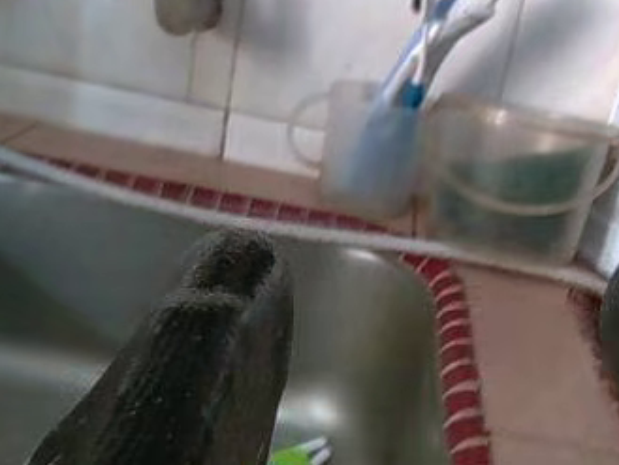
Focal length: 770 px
Of the spot at pixel <273, 256> and the spot at pixel <328, 394>, which lies nearer to the camera?
(A) the spot at pixel <273, 256>
(B) the spot at pixel <328, 394>

A

Along the viewing direction, how far away is the spot at pixel <593, 68>?
(A) 519 mm
(B) 1098 mm

A

Which is closer: the spot at pixel <452, 375>, the spot at pixel <288, 452>?
(A) the spot at pixel <288, 452>
(B) the spot at pixel <452, 375>

B

From this vantage point, how far off is the spot at pixel <126, 204>?
(A) 497 mm
(B) 230 mm

A

Tell me how far into the scene the spot at pixel <79, 78> sits, measured from the camera.
(A) 566 mm
(B) 2274 mm
(C) 1135 mm
(D) 4556 mm

A

